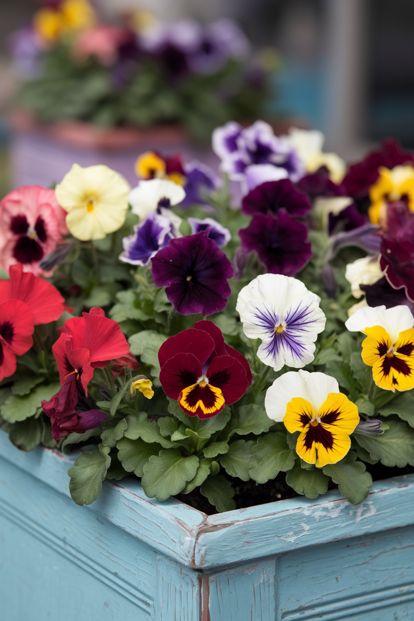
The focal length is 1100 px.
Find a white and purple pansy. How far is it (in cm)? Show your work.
Location: (280, 320)
Edge pixels: (258, 276), (304, 365)
Size in the image = sqrt((304 - 258)^2 + (365 - 276)^2) = 100 px
Real size: about 6.9 cm
Depth = focal length * real size / size in the image = 1100 * 6.9 / 100 = 75.9 cm
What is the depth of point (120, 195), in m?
0.874
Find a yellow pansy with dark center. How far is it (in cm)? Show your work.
Location: (322, 428)
Edge pixels: (296, 444), (356, 407)
Size in the image = sqrt((356 - 296)^2 + (444 - 407)^2) = 70 px
Real size: about 4.8 cm
Depth = focal length * real size / size in the image = 1100 * 4.8 / 70 = 75.4 cm
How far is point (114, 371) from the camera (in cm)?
81.5
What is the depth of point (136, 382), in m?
0.761
